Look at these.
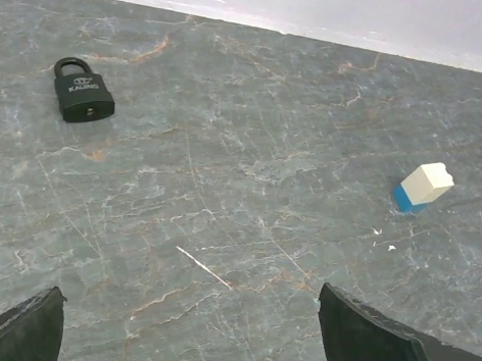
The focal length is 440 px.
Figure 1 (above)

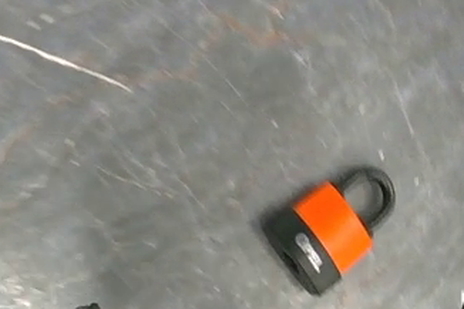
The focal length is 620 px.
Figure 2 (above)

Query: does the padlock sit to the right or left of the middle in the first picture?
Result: Left.
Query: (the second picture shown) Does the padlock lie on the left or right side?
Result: Right.
